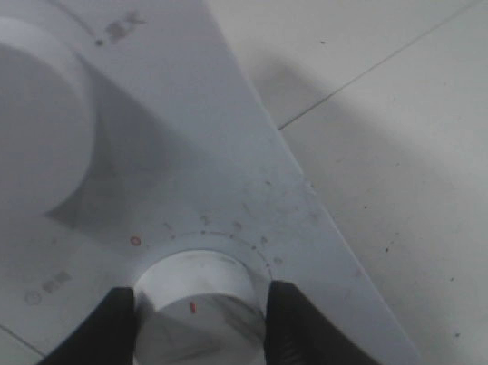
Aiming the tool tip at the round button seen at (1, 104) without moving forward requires 1 inch left and 2 inches up.
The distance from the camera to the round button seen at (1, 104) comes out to 3 inches.
